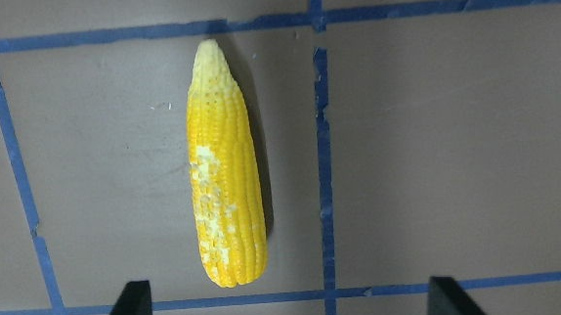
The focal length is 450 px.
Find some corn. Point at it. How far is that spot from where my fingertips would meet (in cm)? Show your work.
Where the fingertips would meet: pixel (286, 289), depth ≈ 16.0 cm
Corn: pixel (230, 220), depth ≈ 31.6 cm
Forward = object depth − fingertip depth = 31.6 − 16.0 = 15.6 cm
Right of the fingertips ≈ -2.7 cm
Down from the fingertips ≈ 0.8 cm
Straight-line distance = √(forward² + right² + down²) = √(15.6² + (-2.7)² + 0.8²) = 15.9 cm
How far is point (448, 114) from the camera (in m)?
0.339
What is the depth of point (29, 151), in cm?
35.1
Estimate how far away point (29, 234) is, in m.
0.377
